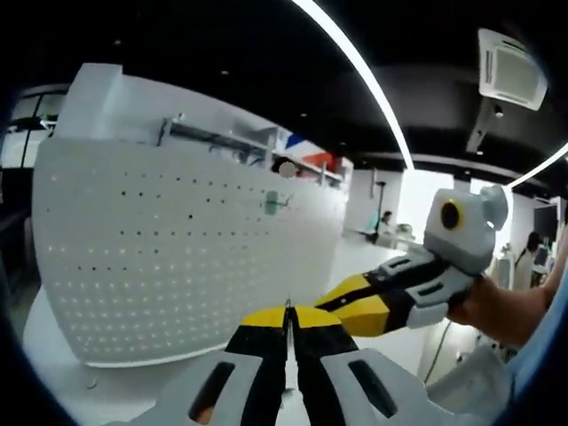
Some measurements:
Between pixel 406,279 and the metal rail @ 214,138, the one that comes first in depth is pixel 406,279.
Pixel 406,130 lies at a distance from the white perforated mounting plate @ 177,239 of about 438.3 centimetres.
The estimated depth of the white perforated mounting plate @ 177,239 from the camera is 23.9 centimetres.
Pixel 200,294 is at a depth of 27.5 centimetres.
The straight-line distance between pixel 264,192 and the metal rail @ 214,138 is 241.7 centimetres.
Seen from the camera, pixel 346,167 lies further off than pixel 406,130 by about 172.9 centimetres.
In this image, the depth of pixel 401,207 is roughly 476.1 centimetres.
